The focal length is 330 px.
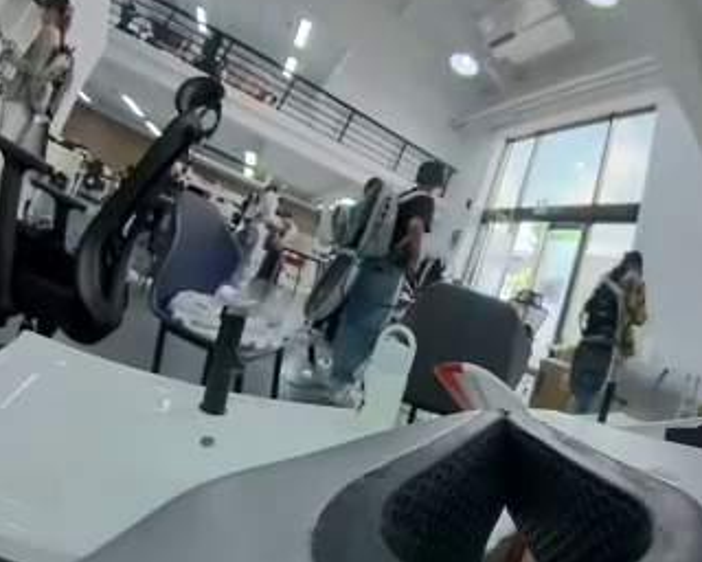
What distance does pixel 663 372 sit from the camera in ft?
6.622

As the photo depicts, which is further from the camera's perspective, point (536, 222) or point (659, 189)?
point (536, 222)

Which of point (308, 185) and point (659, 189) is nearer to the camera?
point (659, 189)

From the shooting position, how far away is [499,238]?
4.739 metres

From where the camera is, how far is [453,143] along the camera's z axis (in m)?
5.918

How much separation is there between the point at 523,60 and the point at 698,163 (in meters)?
3.130

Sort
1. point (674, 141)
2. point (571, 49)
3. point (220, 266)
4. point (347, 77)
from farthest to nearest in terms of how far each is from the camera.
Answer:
point (347, 77) > point (571, 49) > point (674, 141) > point (220, 266)

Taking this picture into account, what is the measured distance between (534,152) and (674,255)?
119.98 inches

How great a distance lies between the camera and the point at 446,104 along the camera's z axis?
5732 mm

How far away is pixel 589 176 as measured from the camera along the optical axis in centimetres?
351.7

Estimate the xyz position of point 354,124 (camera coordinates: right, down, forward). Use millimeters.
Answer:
(-74, -2661, 5531)

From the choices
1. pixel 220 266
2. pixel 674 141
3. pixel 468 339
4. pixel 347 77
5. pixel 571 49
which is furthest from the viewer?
pixel 347 77

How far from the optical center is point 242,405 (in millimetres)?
635

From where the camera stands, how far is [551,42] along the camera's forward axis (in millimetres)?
3368

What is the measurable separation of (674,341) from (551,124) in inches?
153.09

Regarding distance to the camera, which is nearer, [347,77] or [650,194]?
[650,194]

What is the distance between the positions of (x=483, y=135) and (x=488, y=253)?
244.4 cm

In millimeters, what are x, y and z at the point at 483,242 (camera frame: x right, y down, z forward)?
(2086, -611, 5023)

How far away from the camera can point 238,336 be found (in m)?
0.557

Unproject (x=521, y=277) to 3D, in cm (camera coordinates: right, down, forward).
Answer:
(231.0, -1.4, 418.7)

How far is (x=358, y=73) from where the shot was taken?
5.247 meters

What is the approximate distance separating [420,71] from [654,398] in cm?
626.7

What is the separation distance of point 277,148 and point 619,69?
5182 mm
